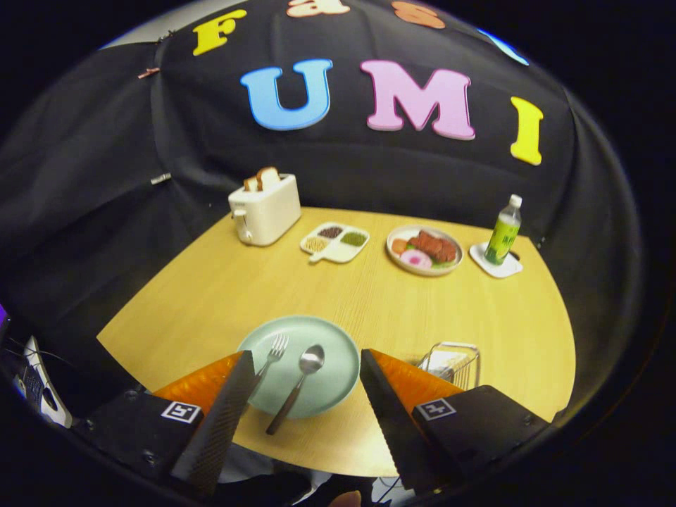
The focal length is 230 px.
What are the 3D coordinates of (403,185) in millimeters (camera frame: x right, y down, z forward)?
(216, -250, 695)

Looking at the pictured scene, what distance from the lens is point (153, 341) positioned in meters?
0.345

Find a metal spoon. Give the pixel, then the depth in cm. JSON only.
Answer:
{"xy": [300, 380], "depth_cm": 30.4}

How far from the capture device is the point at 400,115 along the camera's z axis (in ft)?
1.758

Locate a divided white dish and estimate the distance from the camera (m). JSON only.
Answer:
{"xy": [335, 242], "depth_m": 0.618}

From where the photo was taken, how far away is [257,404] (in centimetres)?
25.5

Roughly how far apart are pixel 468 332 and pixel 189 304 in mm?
606

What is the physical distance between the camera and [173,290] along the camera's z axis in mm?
487

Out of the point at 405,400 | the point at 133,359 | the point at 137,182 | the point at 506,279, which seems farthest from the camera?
the point at 137,182

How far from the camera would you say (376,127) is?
578 mm

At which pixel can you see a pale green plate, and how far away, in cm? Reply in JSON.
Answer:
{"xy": [332, 338], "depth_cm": 37.2}

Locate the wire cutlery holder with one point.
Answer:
(452,362)

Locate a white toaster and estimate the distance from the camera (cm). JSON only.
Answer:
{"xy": [264, 208], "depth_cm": 56.9}

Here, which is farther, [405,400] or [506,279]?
[506,279]

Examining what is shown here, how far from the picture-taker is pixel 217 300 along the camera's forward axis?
1.519ft

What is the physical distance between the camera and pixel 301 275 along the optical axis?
53.2 centimetres

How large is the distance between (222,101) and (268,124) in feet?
0.749

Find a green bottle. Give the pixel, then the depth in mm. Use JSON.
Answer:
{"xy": [503, 232], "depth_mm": 432}

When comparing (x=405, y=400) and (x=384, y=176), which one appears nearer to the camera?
(x=405, y=400)

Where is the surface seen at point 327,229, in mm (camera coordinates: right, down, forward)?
(-29, -80, 679)

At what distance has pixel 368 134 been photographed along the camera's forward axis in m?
0.601

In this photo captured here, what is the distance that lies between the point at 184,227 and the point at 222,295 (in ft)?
2.339

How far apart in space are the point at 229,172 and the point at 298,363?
82.5 centimetres
